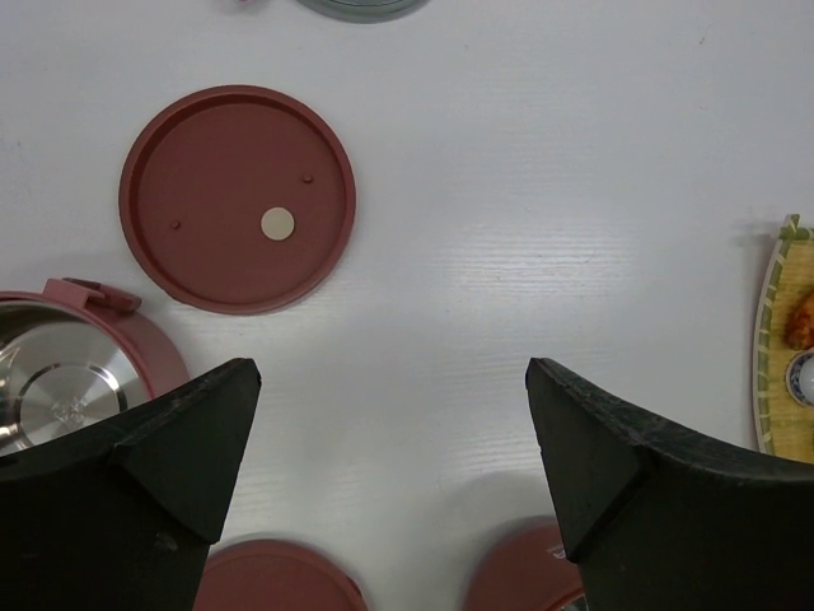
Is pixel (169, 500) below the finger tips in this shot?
yes
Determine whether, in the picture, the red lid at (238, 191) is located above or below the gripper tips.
above
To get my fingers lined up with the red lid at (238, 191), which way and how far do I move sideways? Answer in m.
0.104 meters to the left
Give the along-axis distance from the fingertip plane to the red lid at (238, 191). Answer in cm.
17.9 centimeters
